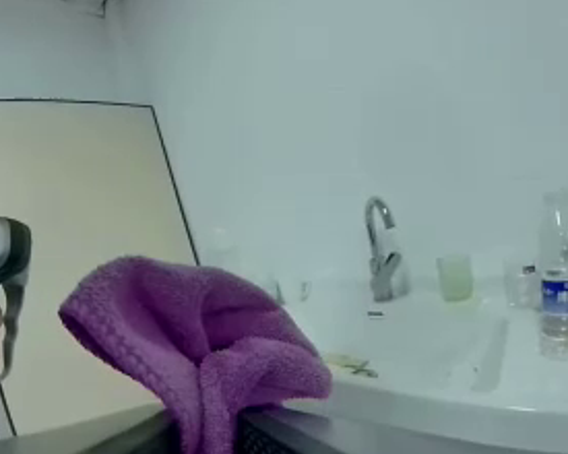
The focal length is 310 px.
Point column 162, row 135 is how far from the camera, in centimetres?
It's 150.7 centimetres away.
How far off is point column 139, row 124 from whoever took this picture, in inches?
Close to 57.7 inches.
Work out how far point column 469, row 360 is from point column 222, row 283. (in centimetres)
It comes to 57.3 centimetres.
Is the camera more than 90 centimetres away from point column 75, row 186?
yes
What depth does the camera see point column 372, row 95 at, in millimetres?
The camera is 864 millimetres from point column 372, row 95.
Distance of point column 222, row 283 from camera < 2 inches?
no
